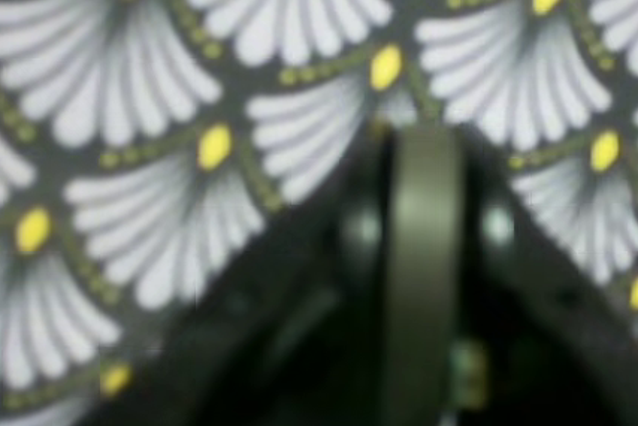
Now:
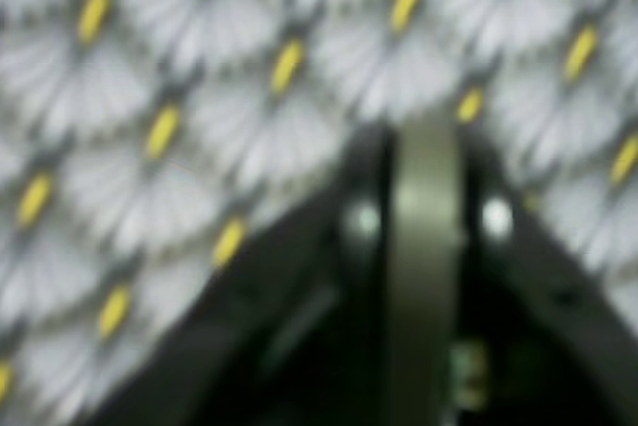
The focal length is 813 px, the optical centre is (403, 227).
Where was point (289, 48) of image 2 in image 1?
[219, 111]
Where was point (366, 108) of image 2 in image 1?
hidden
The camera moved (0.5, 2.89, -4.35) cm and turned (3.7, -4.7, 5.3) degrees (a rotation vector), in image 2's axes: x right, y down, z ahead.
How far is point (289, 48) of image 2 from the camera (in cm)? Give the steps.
Same point in image 1: (219, 111)
Lens distortion: small
Corrected for the turn = (219, 111) rotated by (-3.7, 4.7, -5.3) degrees = (282, 179)
Disparity in y = 179 - 48 = 131 px
Pixels from centre = 179 - 227 = -48 px
Depth = (focal length · move down - pixels from centre · move ahead) / disparity = (813 · 2.89 - (-48) · (-4.35)) / 131 = (2349.57 - 208.8) / 131 = 2140.77 / 131 = 16.3 cm
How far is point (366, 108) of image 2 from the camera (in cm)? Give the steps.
Same point in image 1: hidden, so can't triangulate
Depth by eye ≈ 16.7 cm
